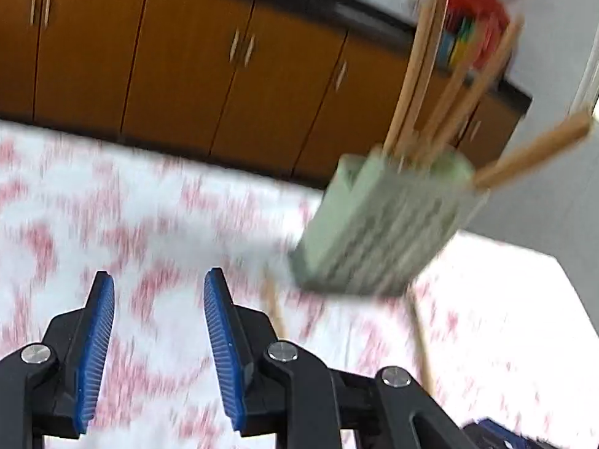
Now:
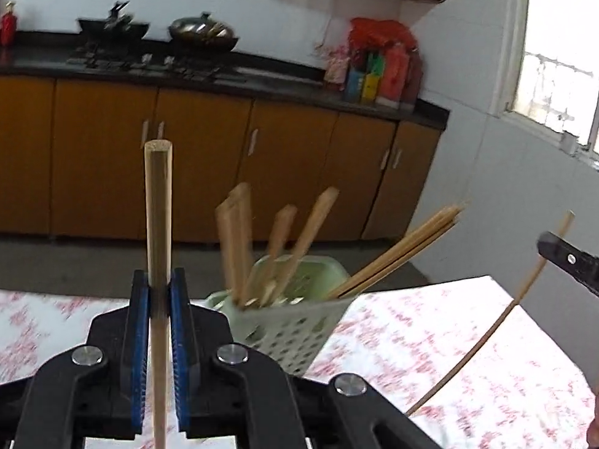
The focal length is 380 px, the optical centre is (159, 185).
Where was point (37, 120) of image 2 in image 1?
[125, 16]
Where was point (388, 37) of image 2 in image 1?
[483, 7]
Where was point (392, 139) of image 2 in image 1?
[474, 109]
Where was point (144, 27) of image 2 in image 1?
out of view
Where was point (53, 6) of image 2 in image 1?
out of view
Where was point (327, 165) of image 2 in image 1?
hidden
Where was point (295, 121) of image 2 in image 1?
[384, 65]
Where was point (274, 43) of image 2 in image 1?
out of view
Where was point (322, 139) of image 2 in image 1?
hidden
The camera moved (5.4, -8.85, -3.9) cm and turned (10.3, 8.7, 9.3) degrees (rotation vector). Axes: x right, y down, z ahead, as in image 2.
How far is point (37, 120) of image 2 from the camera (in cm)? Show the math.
Match in image 1: (125, 16)
Lens distortion: too large to triangulate
Depth by eye ≈ 133.5 cm
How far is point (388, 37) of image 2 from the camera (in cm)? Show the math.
Match in image 1: (483, 7)
Lens distortion: too large to triangulate
Depth by eye ≈ 167.8 cm
